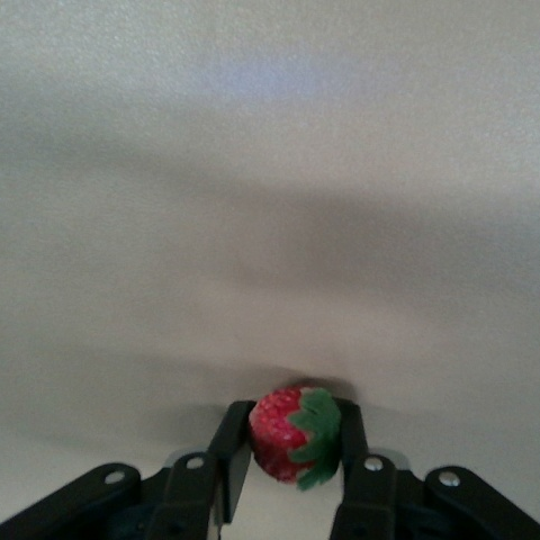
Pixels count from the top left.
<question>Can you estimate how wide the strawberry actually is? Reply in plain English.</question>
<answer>Maybe 27 mm.</answer>
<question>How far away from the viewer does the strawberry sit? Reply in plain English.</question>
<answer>It's about 125 mm away.</answer>
